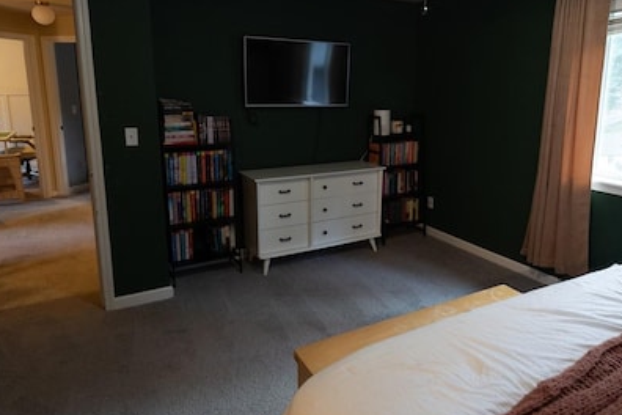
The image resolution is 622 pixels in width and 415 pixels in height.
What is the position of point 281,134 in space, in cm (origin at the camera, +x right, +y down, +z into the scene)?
(-24, -65, 392)

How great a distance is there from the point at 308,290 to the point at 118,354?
4.06ft

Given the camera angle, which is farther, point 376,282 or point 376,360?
point 376,282

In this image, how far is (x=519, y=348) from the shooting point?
1274 mm

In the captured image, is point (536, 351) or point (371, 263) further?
point (371, 263)

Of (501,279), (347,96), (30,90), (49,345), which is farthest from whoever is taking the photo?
(30,90)

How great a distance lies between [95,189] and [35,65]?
391 centimetres

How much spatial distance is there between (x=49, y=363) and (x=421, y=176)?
316 cm

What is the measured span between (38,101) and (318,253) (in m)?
4.35

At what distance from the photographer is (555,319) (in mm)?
1419

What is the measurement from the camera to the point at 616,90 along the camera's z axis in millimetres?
2700

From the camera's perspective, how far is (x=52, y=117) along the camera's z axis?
6.00 meters

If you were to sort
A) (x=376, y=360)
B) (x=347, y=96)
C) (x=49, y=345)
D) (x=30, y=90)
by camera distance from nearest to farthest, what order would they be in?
(x=376, y=360) → (x=49, y=345) → (x=347, y=96) → (x=30, y=90)

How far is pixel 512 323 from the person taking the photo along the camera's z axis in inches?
55.4

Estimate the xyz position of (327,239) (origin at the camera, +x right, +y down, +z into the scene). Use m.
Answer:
(0.16, 0.26, 3.75)

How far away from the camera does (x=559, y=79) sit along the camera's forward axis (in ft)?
9.17

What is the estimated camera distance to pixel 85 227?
16.0 ft

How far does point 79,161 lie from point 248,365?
16.9ft

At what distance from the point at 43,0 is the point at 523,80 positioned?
4.84 m

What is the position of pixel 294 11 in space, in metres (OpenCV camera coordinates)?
(-0.13, -1.66, 3.68)

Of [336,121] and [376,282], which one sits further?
[336,121]

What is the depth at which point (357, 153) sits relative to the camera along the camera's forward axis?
13.9ft

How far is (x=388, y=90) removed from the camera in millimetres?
4250
